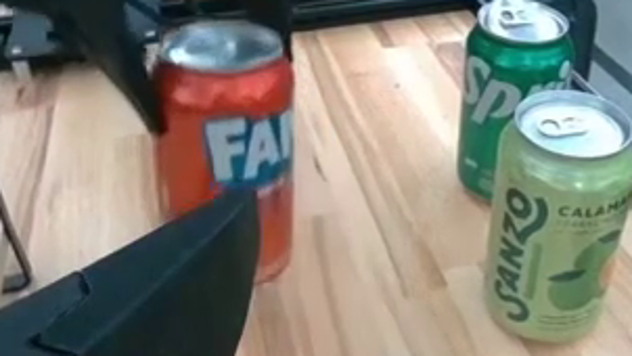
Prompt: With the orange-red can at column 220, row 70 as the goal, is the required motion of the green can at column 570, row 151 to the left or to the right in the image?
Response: left

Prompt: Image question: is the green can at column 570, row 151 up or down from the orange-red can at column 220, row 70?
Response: down

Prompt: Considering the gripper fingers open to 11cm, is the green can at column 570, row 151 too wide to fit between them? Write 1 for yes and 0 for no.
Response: 0

